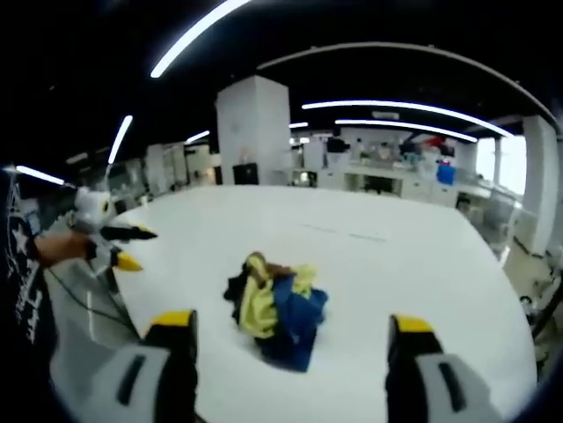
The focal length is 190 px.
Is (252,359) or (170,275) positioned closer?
(252,359)

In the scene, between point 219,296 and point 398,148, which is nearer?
point 219,296

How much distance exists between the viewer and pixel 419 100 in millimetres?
3009

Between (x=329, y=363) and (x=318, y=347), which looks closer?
(x=329, y=363)

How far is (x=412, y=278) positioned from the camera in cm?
33.7

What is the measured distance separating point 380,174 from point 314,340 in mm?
2407

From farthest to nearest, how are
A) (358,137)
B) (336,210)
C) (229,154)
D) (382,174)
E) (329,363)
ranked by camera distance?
(358,137) → (229,154) → (382,174) → (336,210) → (329,363)

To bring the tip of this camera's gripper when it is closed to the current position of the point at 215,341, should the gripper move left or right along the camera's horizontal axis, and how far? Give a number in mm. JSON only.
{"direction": "left", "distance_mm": 127}

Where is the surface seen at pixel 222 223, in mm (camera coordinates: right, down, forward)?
(-272, -21, 714)

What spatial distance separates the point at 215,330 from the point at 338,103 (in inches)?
213.33

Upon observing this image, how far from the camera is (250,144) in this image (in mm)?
2709

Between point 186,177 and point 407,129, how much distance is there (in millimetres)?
7877

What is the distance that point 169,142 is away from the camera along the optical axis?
14.987 ft

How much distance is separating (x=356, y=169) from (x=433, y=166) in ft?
3.607

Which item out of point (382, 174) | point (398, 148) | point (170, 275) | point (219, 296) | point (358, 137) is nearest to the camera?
point (219, 296)

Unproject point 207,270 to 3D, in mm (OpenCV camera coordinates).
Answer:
(-202, 104, 415)

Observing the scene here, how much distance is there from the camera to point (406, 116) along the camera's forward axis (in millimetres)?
4504

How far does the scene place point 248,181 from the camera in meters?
2.761

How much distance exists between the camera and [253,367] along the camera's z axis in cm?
19.6

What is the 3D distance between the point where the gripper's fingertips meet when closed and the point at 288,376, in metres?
0.146

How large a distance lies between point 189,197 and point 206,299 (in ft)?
4.119

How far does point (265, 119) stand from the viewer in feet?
8.689

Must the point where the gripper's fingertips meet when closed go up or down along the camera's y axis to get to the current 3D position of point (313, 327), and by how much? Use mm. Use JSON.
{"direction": "down", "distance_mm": 81}

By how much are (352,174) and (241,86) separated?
7.834ft

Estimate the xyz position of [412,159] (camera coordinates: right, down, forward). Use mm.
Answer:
(3721, -2080, 4427)

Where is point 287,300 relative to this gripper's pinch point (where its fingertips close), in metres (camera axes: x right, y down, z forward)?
(-0.014, 0.044, 0.118)

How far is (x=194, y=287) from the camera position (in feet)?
1.158
